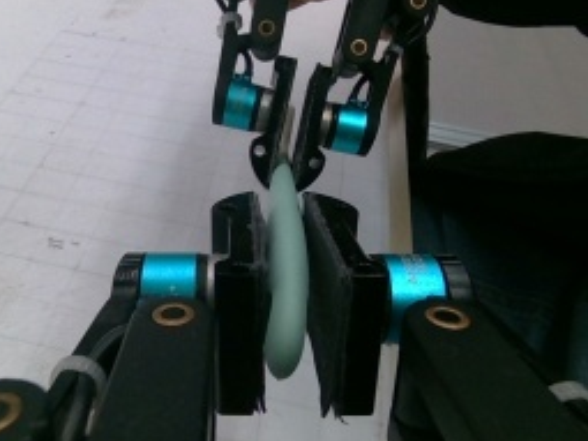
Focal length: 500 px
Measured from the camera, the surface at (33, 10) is 359 millimetres away.
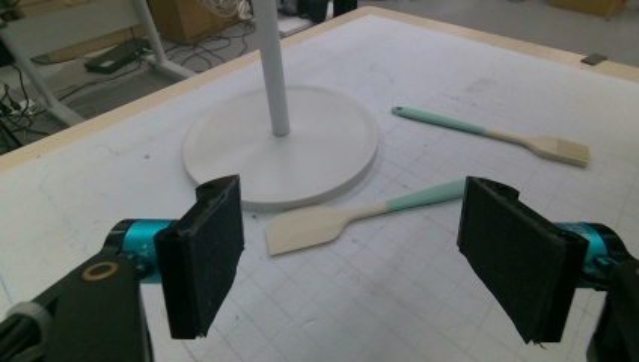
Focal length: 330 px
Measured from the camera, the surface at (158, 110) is 414 millimetres away.
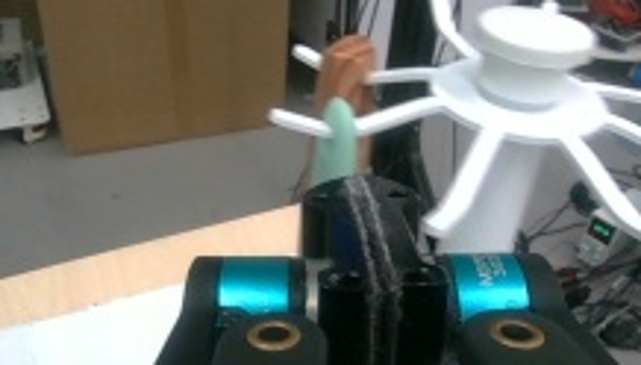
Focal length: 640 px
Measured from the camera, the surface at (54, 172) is 1879 millimetres away.
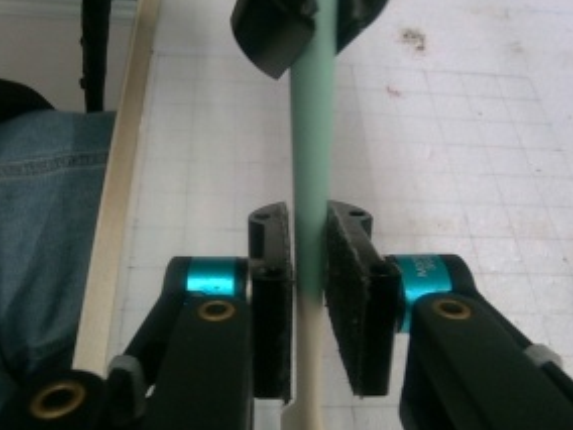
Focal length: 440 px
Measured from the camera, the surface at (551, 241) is 231 millimetres away.
